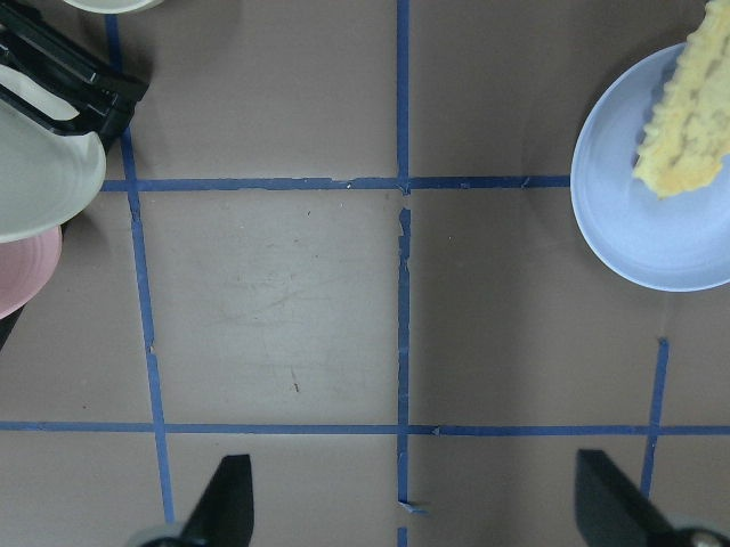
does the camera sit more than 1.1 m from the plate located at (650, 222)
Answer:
Nope.
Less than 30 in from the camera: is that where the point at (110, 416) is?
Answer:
Yep.
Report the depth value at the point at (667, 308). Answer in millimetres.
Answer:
483 mm.
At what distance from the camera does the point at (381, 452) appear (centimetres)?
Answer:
53.2 cm.
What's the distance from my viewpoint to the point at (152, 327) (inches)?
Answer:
19.9 in.
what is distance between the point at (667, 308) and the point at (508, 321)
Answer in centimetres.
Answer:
14.5 cm.
